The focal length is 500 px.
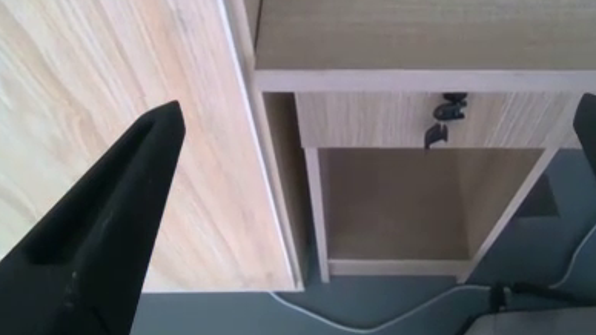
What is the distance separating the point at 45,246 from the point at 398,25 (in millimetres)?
387

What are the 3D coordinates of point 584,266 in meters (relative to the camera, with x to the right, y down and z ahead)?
(0.590, 0.205, 1.013)

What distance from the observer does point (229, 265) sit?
87.3 cm

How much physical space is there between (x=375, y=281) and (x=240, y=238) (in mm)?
390

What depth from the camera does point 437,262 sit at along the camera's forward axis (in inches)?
36.56

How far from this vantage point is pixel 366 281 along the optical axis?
3.416ft

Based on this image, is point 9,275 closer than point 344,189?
Yes

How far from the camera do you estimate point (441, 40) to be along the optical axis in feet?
1.368

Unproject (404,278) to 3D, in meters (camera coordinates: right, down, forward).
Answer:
(0.221, 0.228, 1.037)

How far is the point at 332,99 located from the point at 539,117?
0.208 metres

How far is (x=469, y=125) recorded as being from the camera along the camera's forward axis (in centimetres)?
49.4

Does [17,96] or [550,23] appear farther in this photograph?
[17,96]

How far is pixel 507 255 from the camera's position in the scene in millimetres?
1036

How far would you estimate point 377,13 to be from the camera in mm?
437

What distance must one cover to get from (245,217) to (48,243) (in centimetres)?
60.2

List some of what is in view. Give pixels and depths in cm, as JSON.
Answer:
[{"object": "dark handle", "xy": [443, 120], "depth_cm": 44.6}]

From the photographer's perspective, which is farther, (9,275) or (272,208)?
(272,208)

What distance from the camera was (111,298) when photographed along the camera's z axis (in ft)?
0.314
